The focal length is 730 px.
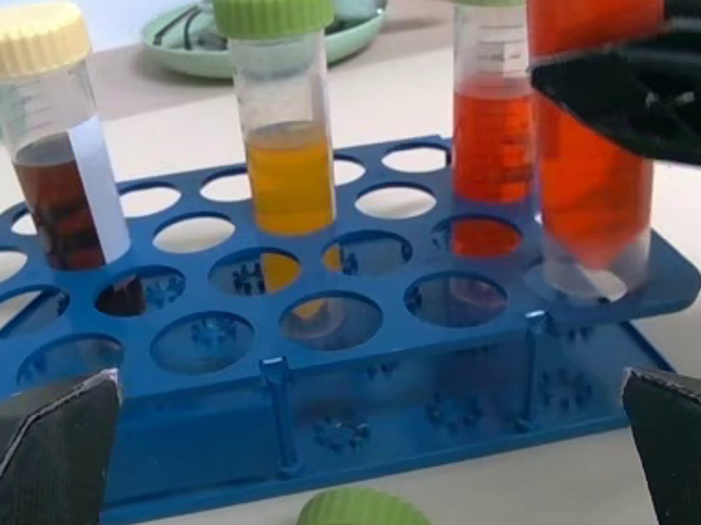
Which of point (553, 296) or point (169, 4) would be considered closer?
point (553, 296)

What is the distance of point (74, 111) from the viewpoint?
0.695 ft

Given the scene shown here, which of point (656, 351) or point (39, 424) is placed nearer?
point (39, 424)

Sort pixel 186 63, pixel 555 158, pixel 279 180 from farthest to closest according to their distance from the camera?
pixel 186 63, pixel 279 180, pixel 555 158

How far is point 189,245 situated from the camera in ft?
0.853

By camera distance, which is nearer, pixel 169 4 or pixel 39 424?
pixel 39 424

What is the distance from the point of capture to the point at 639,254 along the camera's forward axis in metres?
0.195

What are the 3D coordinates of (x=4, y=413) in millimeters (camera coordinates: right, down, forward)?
(-37, 16, 74)

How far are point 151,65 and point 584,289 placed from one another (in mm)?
470

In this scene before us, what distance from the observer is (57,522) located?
0.074 m

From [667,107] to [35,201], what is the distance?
0.570ft

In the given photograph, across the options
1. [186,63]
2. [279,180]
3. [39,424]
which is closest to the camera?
[39,424]

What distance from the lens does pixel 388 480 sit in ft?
0.670

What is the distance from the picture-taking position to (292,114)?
0.724 feet

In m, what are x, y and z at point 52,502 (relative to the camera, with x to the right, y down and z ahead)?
(-0.032, 0.025, 0.074)

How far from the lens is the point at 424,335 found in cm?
18.8

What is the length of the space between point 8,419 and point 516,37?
189 mm

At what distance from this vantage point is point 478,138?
240 mm

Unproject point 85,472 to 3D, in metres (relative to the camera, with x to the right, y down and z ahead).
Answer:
(-0.032, 0.025, 0.083)

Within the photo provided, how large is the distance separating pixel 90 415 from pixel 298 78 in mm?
149

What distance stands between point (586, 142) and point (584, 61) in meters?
0.022

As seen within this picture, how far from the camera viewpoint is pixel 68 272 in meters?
0.229

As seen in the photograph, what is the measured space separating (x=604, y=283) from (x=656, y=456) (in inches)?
4.20
